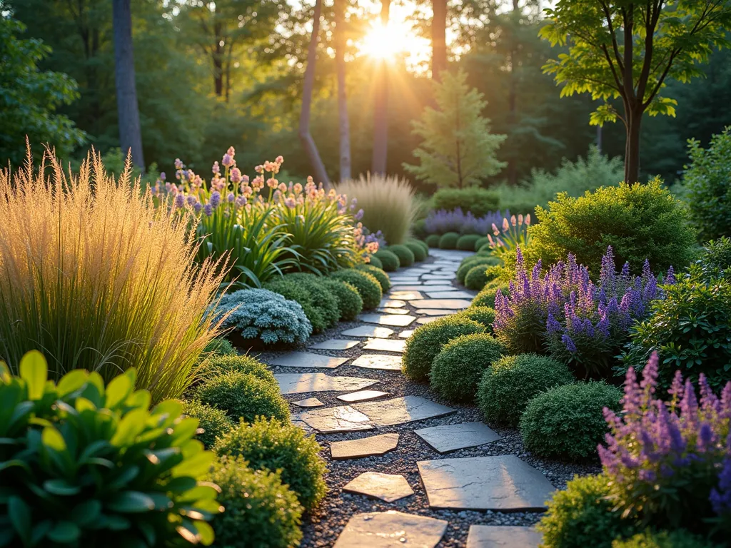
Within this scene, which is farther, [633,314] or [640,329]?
[633,314]

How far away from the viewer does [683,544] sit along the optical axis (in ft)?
5.24

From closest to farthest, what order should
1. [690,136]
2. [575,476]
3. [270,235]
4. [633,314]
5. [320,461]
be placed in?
[575,476] → [320,461] → [633,314] → [270,235] → [690,136]

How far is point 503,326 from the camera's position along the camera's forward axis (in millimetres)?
3936

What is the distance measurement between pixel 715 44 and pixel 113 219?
6033 mm

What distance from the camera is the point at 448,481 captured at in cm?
264

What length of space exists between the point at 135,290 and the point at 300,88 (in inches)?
756

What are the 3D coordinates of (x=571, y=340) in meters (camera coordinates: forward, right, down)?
(3.33, 1.23, 0.39)

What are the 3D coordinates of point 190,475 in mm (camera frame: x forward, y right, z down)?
(1618, -509, 586)

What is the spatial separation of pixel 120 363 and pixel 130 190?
948 mm

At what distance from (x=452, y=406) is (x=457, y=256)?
860cm

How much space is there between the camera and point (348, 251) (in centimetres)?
740

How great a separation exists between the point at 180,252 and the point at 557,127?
103ft

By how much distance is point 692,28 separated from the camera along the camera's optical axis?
577cm

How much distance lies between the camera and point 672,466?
68.0 inches

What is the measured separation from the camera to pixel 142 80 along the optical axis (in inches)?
773

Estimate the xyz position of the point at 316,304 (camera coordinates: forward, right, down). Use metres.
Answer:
(5.64, -0.49, 0.31)

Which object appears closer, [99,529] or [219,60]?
[99,529]

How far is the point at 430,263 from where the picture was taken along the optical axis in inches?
430

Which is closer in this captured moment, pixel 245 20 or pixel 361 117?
pixel 245 20

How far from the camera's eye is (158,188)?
18.7ft

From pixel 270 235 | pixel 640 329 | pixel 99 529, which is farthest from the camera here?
pixel 270 235

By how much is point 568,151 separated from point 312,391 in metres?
30.2
